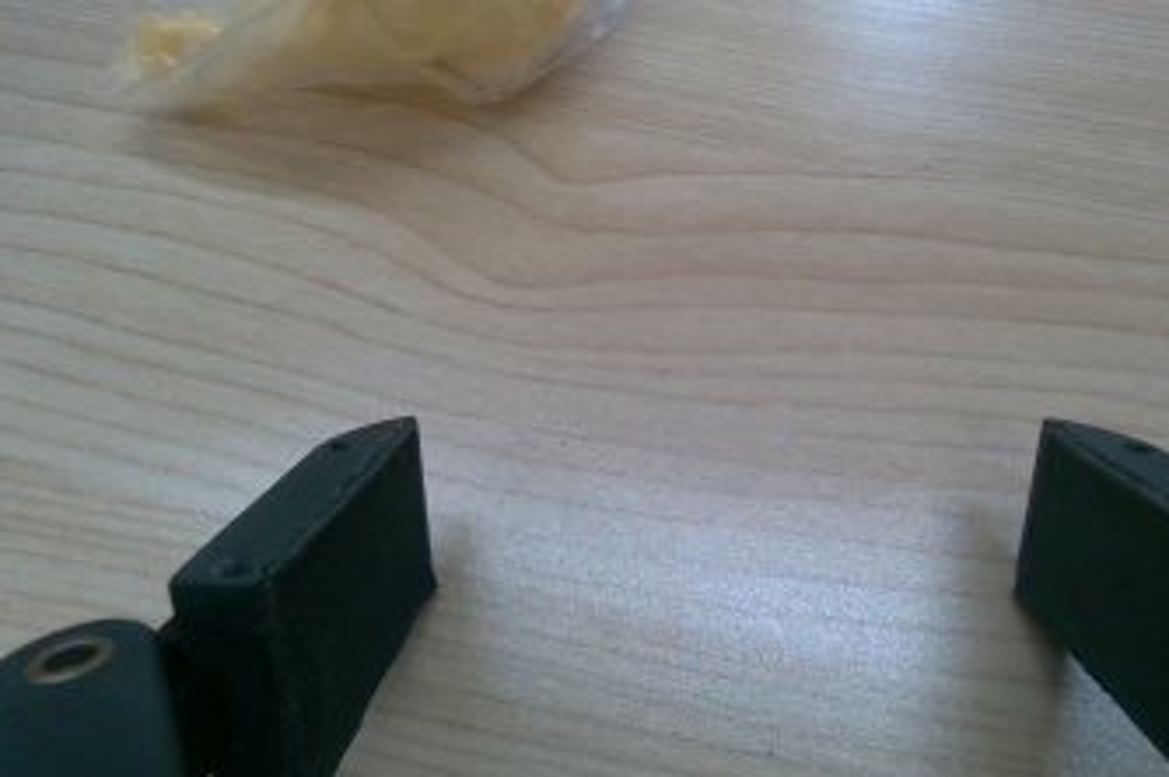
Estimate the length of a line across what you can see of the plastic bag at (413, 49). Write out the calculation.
Actual span ≈ 9.4 cm
Endpoints: (127, 56), (582, 45)
Span in the image = √((582 − 127)² + (56 − 45)²) = 455 px
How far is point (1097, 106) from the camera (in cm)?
14.8
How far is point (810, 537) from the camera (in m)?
0.107
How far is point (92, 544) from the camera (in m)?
0.106
